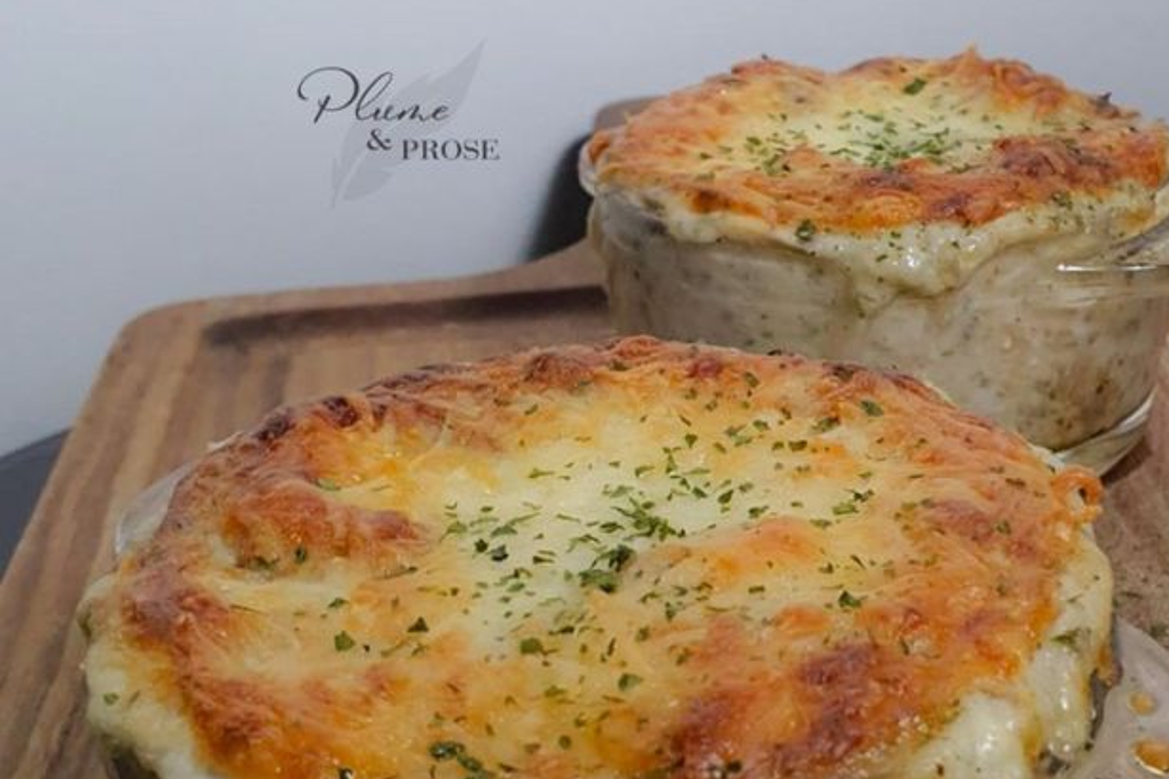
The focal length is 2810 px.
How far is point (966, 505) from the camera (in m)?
0.319
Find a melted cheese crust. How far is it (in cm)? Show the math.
Location: (610, 597)
Edges: (92, 619), (1105, 581)
Size in the image = √((1105 − 92)² + (619 − 581)²) = 1014 px
Real size ≈ 11.0 cm
Depth = focal length × real size ÷ size in the image = 2810 × 11.0 ÷ 1014 = 30.5 cm
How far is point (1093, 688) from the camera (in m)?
0.306
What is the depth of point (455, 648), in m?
0.300
